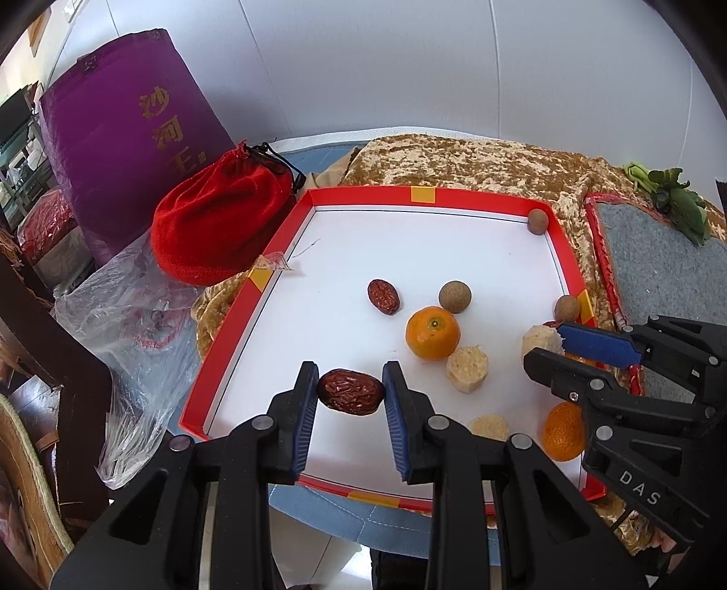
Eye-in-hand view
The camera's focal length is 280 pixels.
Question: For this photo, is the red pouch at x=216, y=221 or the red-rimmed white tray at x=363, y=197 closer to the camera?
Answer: The red pouch.

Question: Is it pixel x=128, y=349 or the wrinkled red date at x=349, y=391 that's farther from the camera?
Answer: Pixel x=128, y=349.

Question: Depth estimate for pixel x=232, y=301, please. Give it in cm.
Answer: 22.1 cm.

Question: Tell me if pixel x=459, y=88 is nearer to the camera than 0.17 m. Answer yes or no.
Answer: No.

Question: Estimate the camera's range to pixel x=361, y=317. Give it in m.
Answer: 0.207 m.

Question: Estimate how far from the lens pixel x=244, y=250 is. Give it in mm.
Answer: 241 mm.

